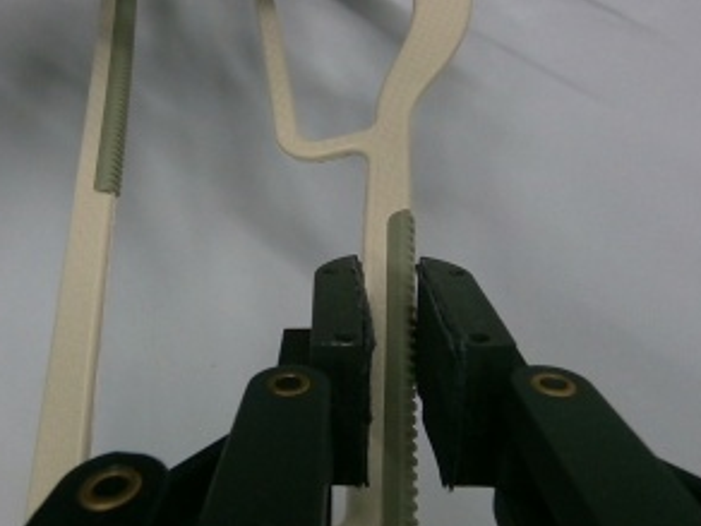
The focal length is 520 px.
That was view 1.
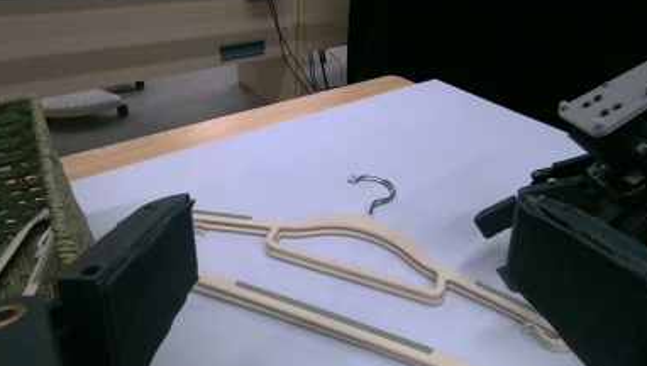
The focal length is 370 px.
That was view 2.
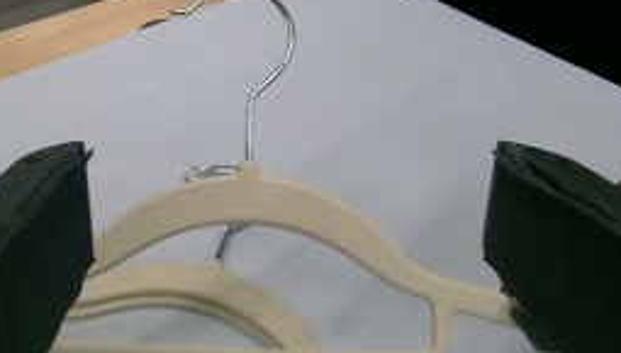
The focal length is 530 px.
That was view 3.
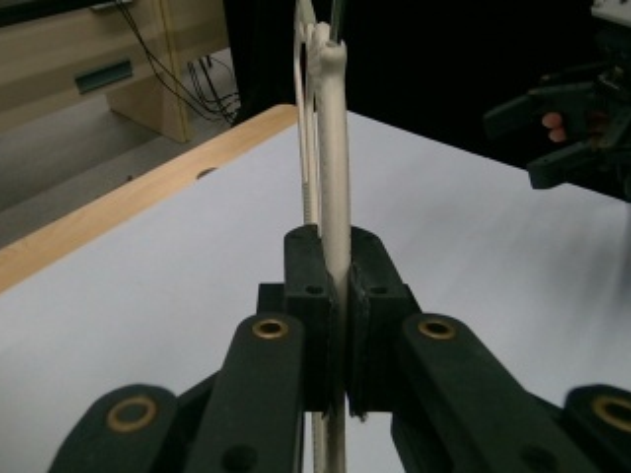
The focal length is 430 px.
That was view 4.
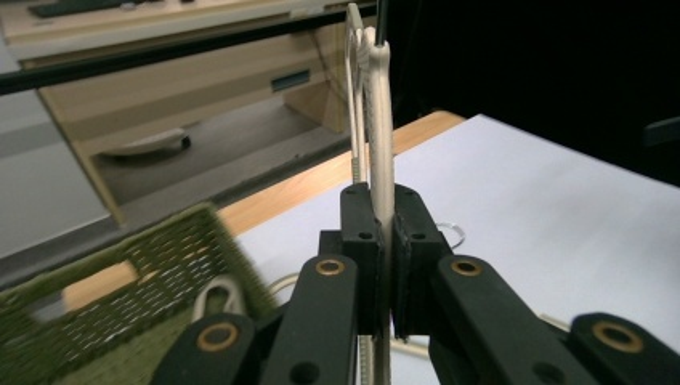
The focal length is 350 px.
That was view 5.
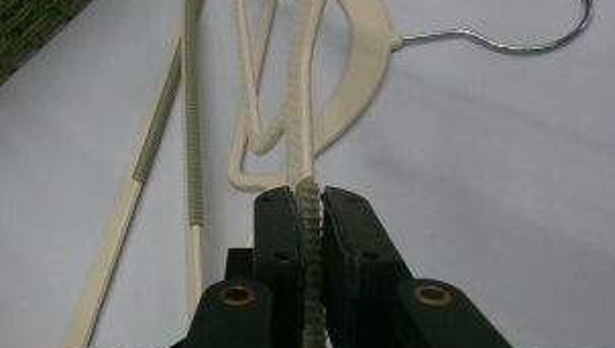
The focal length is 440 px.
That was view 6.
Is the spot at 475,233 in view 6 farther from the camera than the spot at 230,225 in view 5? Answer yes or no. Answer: No
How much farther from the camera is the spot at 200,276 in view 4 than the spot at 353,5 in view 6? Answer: 18.9 cm
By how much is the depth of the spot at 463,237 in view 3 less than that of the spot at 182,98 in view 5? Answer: 104.0 cm
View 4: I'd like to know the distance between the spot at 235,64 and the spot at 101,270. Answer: 125.9 cm
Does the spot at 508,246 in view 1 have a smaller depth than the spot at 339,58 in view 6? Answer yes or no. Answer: Yes
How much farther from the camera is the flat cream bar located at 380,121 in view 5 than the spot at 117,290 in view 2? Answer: 2.4 cm
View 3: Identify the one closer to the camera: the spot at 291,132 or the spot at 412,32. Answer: The spot at 291,132
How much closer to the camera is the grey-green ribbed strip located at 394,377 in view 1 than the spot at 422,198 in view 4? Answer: 44.4 cm
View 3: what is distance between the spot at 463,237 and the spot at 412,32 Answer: 23.8 cm
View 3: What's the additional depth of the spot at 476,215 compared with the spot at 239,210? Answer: 14.6 cm
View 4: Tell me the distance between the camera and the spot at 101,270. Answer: 42.6 cm
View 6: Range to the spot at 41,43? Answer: 29.7 cm
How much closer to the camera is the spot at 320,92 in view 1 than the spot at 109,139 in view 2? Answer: 138.9 cm
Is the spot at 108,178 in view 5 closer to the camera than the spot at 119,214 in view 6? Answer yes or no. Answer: No
